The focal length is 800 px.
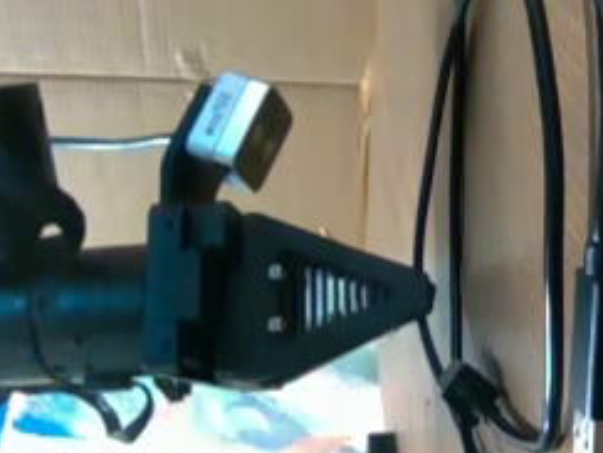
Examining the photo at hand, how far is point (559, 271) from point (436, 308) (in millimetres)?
187

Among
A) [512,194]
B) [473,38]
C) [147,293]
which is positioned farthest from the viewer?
[147,293]

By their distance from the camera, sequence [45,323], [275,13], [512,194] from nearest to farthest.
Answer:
[512,194] < [45,323] < [275,13]

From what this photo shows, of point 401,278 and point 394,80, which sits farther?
point 394,80

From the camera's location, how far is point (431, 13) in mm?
384

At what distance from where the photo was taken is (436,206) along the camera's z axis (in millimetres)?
357

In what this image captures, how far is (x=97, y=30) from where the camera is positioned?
0.842 m

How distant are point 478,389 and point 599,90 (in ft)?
0.422

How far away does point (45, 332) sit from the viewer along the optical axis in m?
0.344

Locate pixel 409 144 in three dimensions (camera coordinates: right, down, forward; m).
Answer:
(0.066, -0.049, 0.485)

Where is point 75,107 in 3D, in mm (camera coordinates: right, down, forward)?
(-220, -120, 881)

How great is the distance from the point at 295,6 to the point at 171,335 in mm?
569

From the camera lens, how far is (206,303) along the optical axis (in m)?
0.319

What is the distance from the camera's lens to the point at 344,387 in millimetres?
1055

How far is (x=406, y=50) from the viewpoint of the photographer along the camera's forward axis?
50.6 cm

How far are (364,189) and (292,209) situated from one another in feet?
0.276

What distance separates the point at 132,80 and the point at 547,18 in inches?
28.39

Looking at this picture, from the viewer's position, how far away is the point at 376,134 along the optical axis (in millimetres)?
775

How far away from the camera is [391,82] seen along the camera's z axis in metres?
0.612

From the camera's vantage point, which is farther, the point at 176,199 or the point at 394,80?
the point at 394,80

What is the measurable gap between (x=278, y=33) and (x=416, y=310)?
1.838 feet

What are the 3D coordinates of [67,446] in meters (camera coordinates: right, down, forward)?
(-0.291, 0.284, 1.115)
